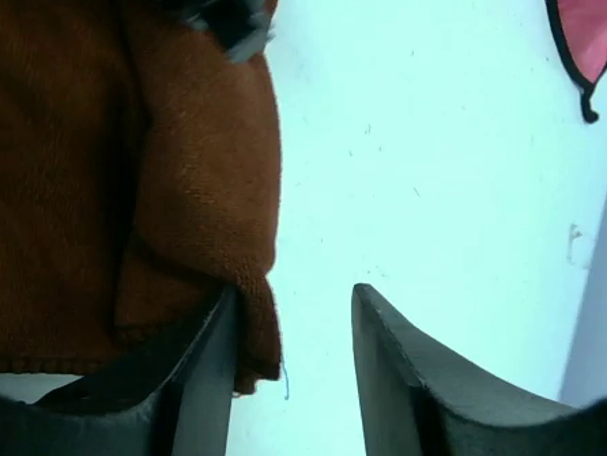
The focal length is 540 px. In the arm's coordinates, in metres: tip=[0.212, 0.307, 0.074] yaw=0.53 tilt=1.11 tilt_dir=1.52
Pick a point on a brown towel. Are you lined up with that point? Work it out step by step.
Brown towel: at (66, 155)
Spot straight below the gripper: (276, 295)
Error right in the picture: about -0.039 m
Error up in the picture: about 0.040 m
Picture right, in the arm's axes = (cos(yaw), sin(yaw)) = (cos(0.53), sin(0.53)) = (0.863, 0.506)
Picture up, in the arm's axes = (-sin(yaw), cos(yaw)) = (-0.506, 0.863)
Move = error right * picture right + error up * picture up = -0.039 * (0.863, 0.506) + 0.040 * (-0.506, 0.863) = (-0.054, 0.015) m
New position = tip + move = (0.212, 0.307) + (-0.054, 0.015) = (0.158, 0.322) m
Distance to move = sqrt((-0.054)^2 + 0.015^2) = 0.056 m
Lined up (within 0.02 m)? 0.056 >= 0.02, so no
